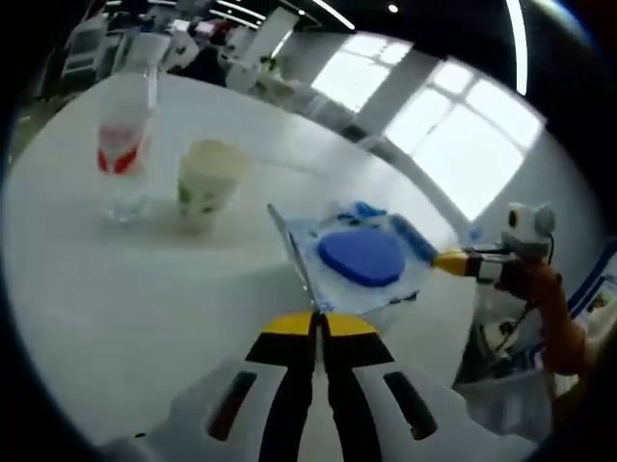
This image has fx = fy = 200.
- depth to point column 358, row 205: 0.389m.
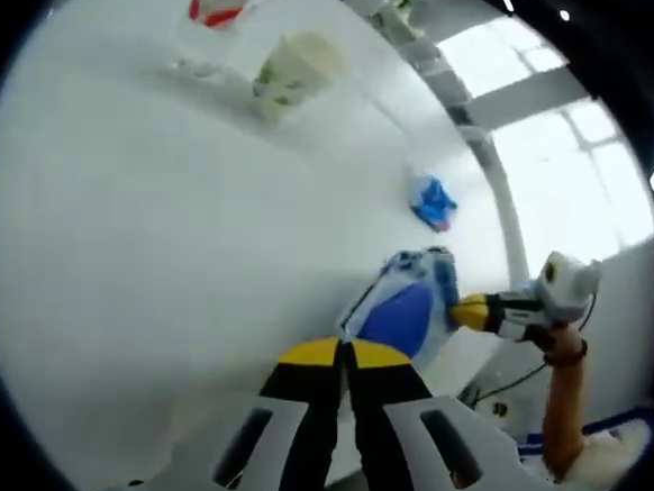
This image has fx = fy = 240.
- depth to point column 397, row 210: 0.336m.
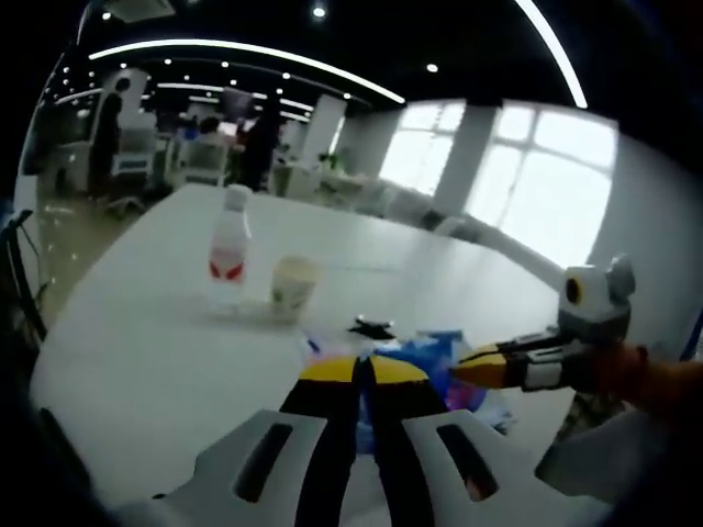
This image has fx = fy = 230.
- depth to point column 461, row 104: 2.834m.
